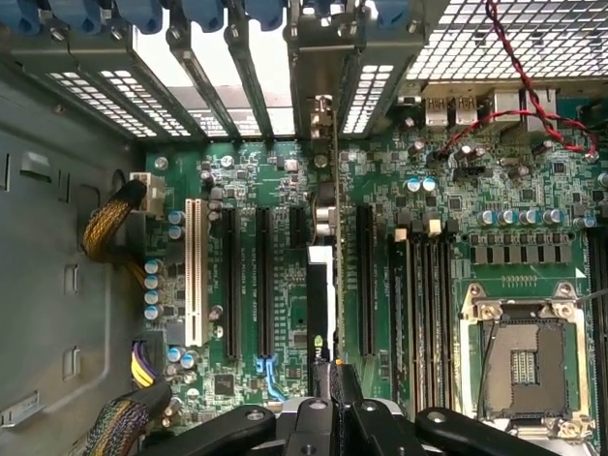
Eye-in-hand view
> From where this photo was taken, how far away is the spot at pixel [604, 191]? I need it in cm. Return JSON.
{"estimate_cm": 23.6}
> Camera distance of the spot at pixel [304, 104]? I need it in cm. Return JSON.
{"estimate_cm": 18.3}
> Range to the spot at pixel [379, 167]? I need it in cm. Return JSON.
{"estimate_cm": 23.9}
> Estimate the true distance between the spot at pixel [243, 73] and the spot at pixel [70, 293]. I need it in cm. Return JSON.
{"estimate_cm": 12.6}
